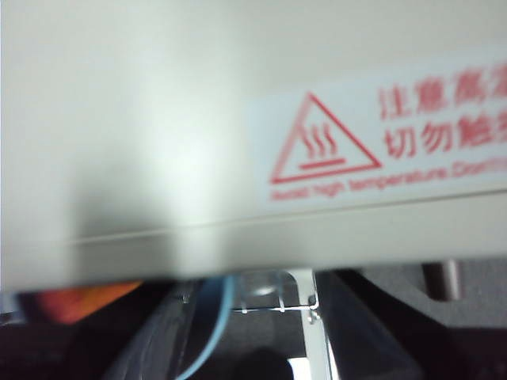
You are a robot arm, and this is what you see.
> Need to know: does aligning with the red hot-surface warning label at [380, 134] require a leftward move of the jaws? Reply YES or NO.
NO
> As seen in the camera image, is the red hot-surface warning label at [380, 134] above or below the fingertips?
above
